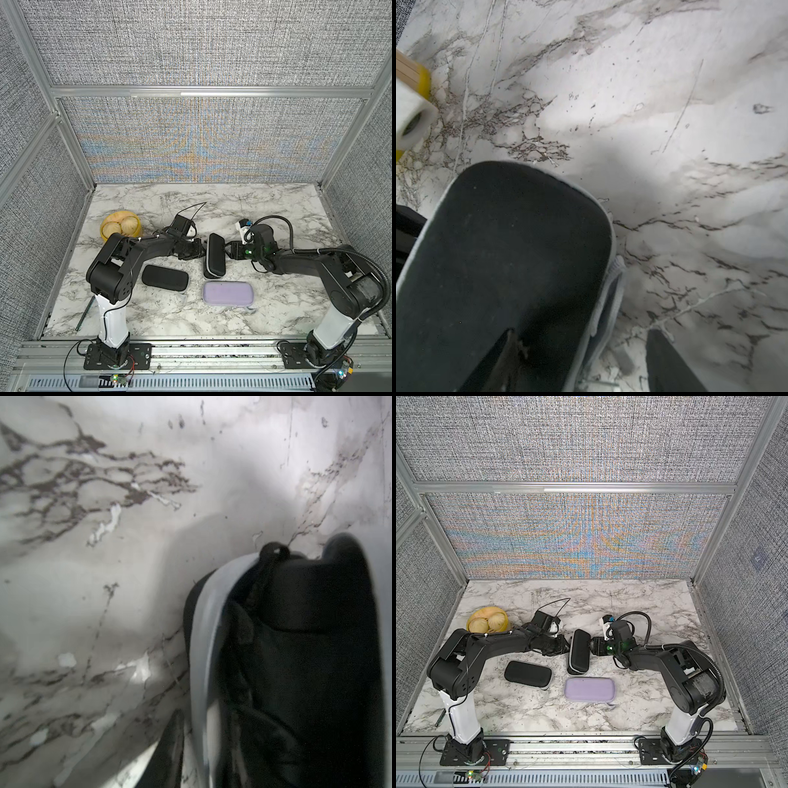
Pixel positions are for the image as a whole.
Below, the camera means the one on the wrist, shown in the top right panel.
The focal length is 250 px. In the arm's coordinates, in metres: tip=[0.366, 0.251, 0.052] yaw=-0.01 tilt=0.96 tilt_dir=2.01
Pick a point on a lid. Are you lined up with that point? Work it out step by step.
Lid: pixel (506, 257)
Spot straight below the gripper: (585, 346)
Gap right in the image ~ -0.019 m
Gap up in the image ~ 0.029 m
Image right, in the arm's axes = (cos(yaw), sin(yaw)) = (cos(-0.01), sin(-0.01)) = (1.000, -0.010)
Image up, in the arm's axes = (-sin(yaw), cos(yaw)) = (0.010, 1.000)
Move = gap right * image right + gap up * image up = -0.019 * (1.000, -0.010) + 0.029 * (0.010, 1.000) = (-0.019, 0.029) m
Target = tip + move = (0.366, 0.251) + (-0.019, 0.029) = (0.347, 0.280) m
Length of the move = sqrt((-0.019)**2 + 0.029**2) = 0.035 m
Lined up (within 0.02 m)? 0.035 >= 0.02, so no
